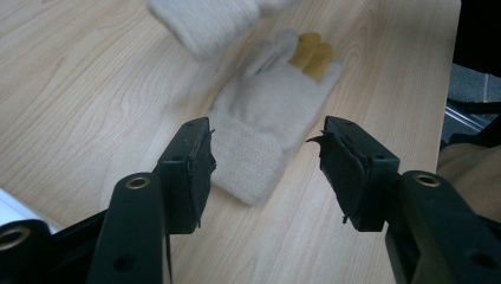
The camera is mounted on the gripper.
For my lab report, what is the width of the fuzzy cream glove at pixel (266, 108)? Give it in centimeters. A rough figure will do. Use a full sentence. From the image, the width of the fuzzy cream glove at pixel (266, 108) is estimated at 9 cm.
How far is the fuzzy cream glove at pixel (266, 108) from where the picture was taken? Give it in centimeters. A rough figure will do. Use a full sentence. The fuzzy cream glove at pixel (266, 108) appears at a camera distance of 24 cm.
